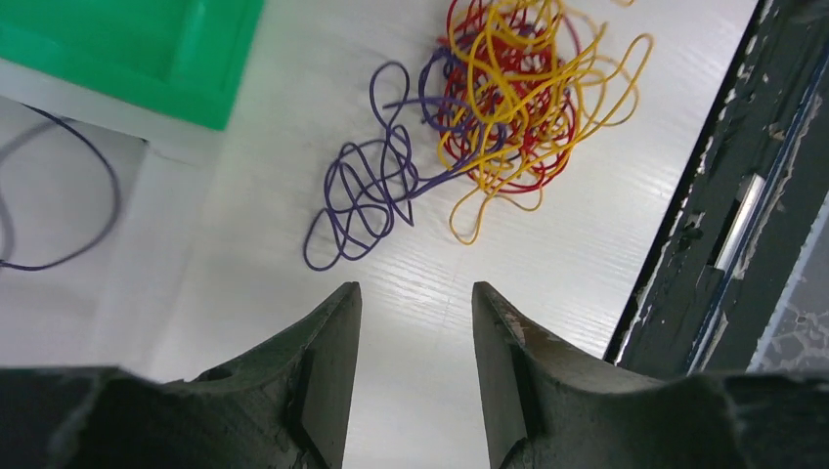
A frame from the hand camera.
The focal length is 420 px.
Question: Give me the fingertip distance to the green tray seen at [151, 51]. Answer in centimetres. No need to be exact.
Answer: About 16 cm from the green tray seen at [151, 51].

